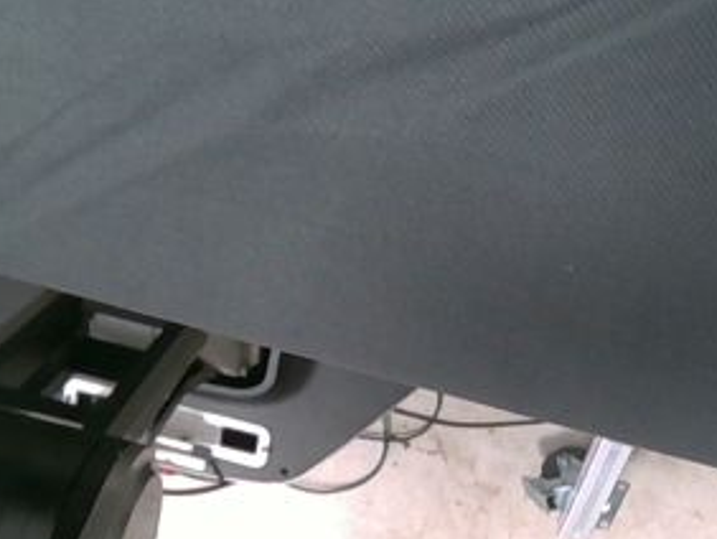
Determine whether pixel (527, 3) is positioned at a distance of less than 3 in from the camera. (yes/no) No
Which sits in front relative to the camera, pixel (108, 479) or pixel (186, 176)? Pixel (186, 176)
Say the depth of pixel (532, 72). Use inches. 6.7 in
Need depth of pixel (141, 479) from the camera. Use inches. 20.9 in
